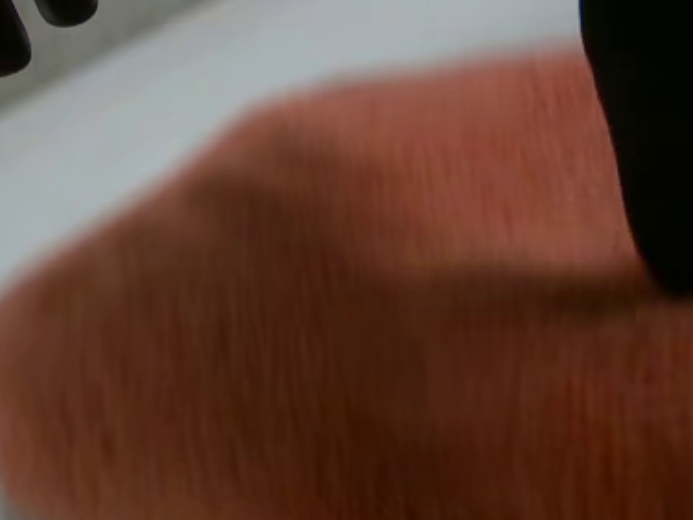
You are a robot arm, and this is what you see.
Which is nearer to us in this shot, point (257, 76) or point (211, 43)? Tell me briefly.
It looks like point (257, 76) is nearer.

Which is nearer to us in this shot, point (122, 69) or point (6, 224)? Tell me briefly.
It looks like point (6, 224) is nearer.

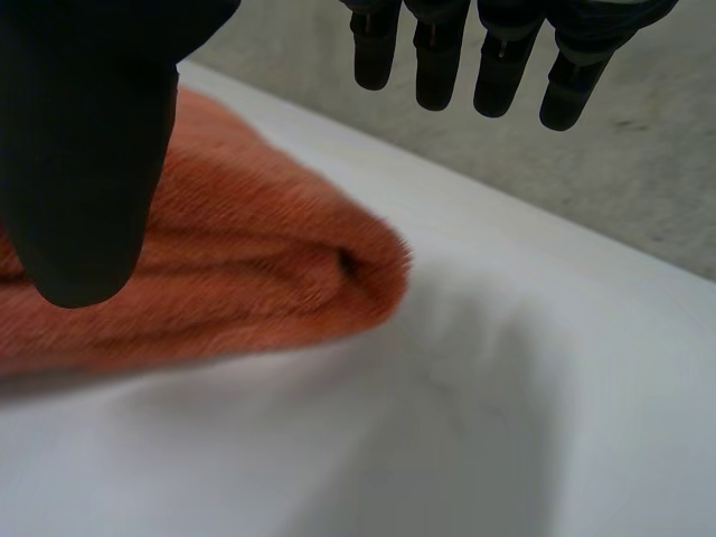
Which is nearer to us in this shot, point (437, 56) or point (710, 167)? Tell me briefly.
It looks like point (437, 56) is nearer.

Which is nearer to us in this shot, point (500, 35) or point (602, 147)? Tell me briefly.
It looks like point (500, 35) is nearer.

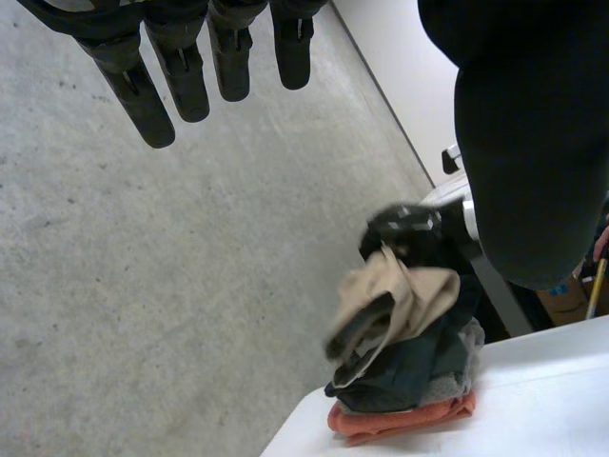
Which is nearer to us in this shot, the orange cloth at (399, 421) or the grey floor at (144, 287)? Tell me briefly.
It looks like the orange cloth is nearer.

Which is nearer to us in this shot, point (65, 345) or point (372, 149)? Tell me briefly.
It looks like point (65, 345) is nearer.

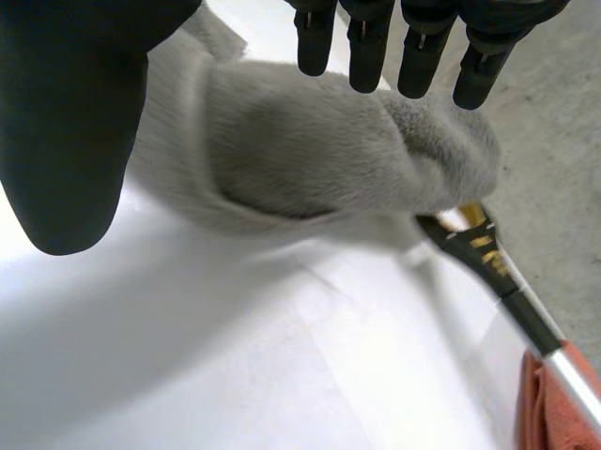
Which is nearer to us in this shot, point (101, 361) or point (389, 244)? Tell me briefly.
It looks like point (101, 361) is nearer.

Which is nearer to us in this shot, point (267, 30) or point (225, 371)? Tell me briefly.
It looks like point (225, 371) is nearer.

